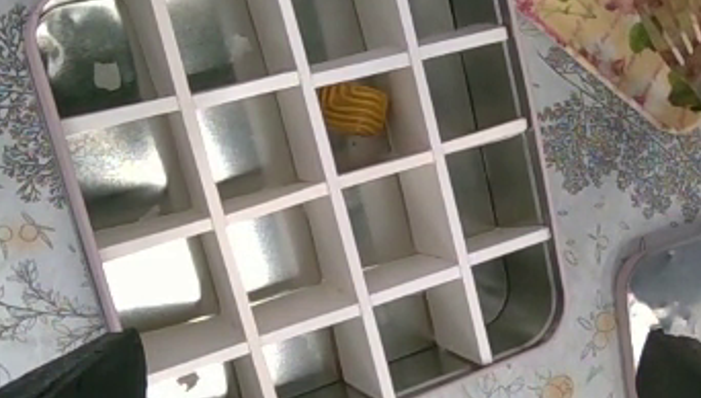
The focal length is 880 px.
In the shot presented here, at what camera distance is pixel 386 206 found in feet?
1.302

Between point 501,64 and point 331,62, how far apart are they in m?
0.075

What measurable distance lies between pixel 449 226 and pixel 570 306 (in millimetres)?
119

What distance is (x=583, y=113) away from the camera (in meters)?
0.437

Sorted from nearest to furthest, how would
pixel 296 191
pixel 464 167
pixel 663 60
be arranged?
1. pixel 296 191
2. pixel 464 167
3. pixel 663 60

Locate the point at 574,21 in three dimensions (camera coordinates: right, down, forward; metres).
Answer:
(0.110, -0.086, 0.428)

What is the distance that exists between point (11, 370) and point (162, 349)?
0.063m

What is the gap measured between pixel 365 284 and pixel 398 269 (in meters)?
0.019

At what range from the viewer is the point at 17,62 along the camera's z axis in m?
0.347

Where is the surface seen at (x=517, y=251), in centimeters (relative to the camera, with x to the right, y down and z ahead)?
(7.8, 2.4, 40.3)

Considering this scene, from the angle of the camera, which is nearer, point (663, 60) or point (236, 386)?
point (236, 386)

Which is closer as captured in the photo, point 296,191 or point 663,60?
point 296,191

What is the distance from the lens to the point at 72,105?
34.7 centimetres

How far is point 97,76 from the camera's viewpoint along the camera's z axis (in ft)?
1.148

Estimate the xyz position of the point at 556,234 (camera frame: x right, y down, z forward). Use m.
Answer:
(0.088, 0.015, 0.370)

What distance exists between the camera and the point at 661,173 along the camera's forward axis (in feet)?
1.497

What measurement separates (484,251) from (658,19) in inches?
5.82

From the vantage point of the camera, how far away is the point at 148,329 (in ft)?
1.199

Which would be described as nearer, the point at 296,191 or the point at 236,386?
the point at 296,191

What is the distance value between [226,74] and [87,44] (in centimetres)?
5.5

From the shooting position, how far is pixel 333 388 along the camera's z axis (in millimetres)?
382

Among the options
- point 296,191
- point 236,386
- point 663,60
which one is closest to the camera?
point 296,191

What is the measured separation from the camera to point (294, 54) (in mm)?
337
